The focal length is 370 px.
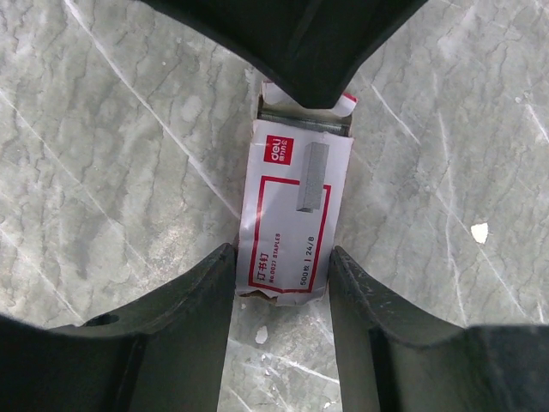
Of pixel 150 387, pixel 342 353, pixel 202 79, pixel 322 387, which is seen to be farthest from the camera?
pixel 322 387

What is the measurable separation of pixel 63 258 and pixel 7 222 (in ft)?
0.08

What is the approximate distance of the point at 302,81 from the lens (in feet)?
0.37

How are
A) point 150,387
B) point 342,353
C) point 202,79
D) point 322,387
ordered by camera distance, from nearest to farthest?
point 150,387 → point 342,353 → point 202,79 → point 322,387

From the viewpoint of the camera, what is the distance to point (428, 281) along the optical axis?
161 millimetres

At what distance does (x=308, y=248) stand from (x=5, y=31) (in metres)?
0.14

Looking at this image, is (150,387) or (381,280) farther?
(381,280)

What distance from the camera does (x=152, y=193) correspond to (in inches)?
5.91

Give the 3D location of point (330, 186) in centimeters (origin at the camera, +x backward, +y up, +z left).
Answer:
(-13.9, 0.7, -2.1)

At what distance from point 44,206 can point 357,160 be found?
0.12 m

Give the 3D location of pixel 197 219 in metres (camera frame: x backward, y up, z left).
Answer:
(-0.152, -0.005, 0.031)

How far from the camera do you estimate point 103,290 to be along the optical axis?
6.08 inches

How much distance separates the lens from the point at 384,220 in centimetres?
15.6

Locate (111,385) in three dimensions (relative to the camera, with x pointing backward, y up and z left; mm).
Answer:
(-58, -27, 25)

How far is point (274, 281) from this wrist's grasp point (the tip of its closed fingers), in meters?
0.01

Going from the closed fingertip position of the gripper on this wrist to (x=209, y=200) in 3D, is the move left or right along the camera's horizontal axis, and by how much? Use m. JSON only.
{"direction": "left", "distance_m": 0.029}

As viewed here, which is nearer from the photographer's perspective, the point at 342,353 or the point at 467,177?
the point at 342,353

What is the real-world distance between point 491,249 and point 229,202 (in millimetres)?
118

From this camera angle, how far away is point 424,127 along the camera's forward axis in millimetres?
151

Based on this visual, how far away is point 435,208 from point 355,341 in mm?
94

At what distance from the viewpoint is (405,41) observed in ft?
0.48

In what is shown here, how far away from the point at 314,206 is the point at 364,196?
0.03m

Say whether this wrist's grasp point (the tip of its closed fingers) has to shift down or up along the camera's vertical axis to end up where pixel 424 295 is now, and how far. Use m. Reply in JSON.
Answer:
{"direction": "down", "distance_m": 0.022}

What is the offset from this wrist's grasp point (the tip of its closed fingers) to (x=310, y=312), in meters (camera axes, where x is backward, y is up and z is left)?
(-0.011, -0.028, -0.012)

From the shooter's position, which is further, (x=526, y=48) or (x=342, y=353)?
(x=526, y=48)

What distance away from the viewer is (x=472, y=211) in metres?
0.16

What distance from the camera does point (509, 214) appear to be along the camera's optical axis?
0.16 meters
